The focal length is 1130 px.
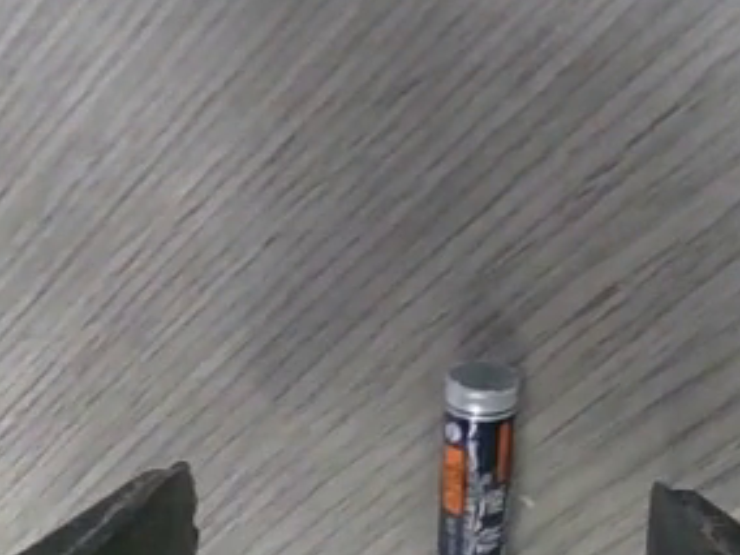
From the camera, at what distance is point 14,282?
0.17 m

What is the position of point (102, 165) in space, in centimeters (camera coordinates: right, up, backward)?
(-3.7, 1.5, -16.4)

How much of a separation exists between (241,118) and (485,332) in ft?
0.14

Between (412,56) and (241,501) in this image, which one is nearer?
(412,56)

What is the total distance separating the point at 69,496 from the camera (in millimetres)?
186

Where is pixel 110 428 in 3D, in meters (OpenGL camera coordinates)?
(-0.041, -0.024, -0.179)

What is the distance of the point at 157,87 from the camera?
0.516ft

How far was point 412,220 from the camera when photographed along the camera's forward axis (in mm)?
153

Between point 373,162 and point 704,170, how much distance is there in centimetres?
4.3

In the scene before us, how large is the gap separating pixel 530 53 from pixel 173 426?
0.08 m

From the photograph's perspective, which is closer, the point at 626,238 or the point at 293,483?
the point at 626,238

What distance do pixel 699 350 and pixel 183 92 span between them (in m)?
0.08

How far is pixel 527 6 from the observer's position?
0.459 feet

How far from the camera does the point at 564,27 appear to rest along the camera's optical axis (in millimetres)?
139

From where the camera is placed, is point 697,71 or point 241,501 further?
point 241,501

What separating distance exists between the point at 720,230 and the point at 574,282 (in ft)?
0.07

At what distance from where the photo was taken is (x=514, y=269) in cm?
15.1

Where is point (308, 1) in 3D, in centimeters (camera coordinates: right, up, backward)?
(-0.8, 3.5, -14.8)

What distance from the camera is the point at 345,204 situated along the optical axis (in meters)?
0.15

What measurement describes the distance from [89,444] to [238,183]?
0.05 m

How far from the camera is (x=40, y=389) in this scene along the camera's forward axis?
18.0 cm
